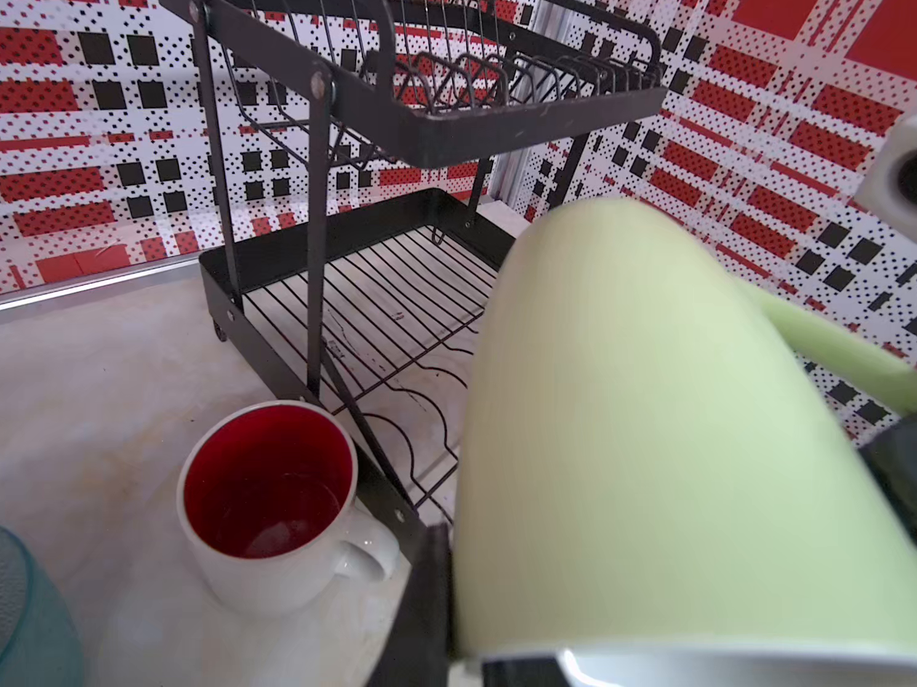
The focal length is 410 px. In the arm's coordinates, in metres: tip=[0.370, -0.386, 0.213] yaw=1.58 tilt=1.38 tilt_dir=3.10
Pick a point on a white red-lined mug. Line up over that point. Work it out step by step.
White red-lined mug: pixel (279, 531)
Going straight down, the gripper lands at: (464, 548)
Offset right in the image: about -0.073 m
Offset up in the image: about 0.082 m
Image right, in the arm's axes = (cos(yaw), sin(yaw)) = (cos(1.58), sin(1.58)) = (-0.009, 1.000)
Image up, in the arm's axes = (-sin(yaw), cos(yaw)) = (-1.000, -0.009)
Move = offset right * image right + offset up * image up = -0.073 * (-0.009, 1.000) + 0.082 * (-1.000, -0.009) = (-0.081, -0.074) m
Goal = tip + move = (0.370, -0.386) + (-0.081, -0.074) = (0.289, -0.460) m
Length of the move = sqrt((-0.081)^2 + (-0.074)^2) = 0.110 m
Lined up before moving (within 0.02 m)? 0.110 >= 0.02, so no
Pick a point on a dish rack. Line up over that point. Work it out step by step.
Dish rack: pixel (353, 296)
Going straight down, the gripper lands at: (464, 548)
Offset right in the image: about -0.075 m
Offset up in the image: about 0.313 m
Image right, in the arm's axes = (cos(yaw), sin(yaw)) = (cos(1.58), sin(1.58)) = (-0.009, 1.000)
Image up, in the arm's axes = (-sin(yaw), cos(yaw)) = (-1.000, -0.009)
Move = offset right * image right + offset up * image up = -0.075 * (-0.009, 1.000) + 0.313 * (-1.000, -0.009) = (-0.312, -0.078) m
Goal = tip + move = (0.370, -0.386) + (-0.312, -0.078) = (0.058, -0.464) m
Length of the move = sqrt((-0.312)^2 + (-0.078)^2) = 0.322 m
Lined up before moving (within 0.02 m)? 0.322 >= 0.02, so no
